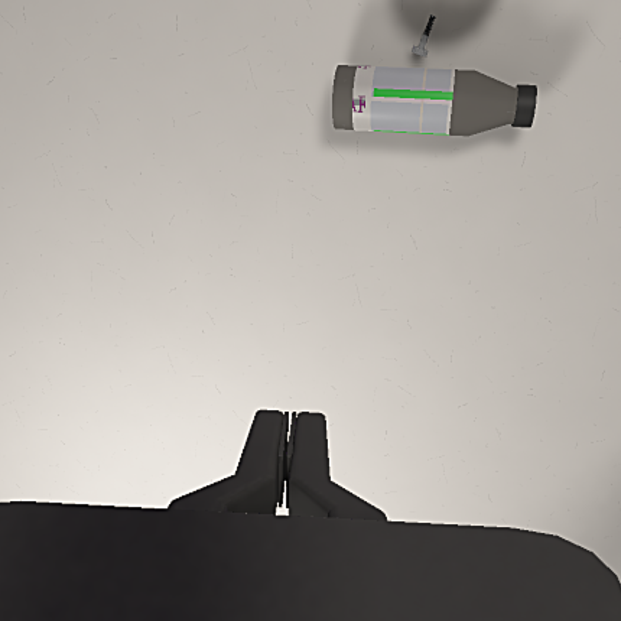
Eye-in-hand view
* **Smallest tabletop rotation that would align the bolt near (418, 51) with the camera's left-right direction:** 72°
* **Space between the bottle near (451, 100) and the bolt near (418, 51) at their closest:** 1.0 centimeters
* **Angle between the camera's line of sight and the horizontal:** 61°
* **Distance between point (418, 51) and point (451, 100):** 5.3 centimeters
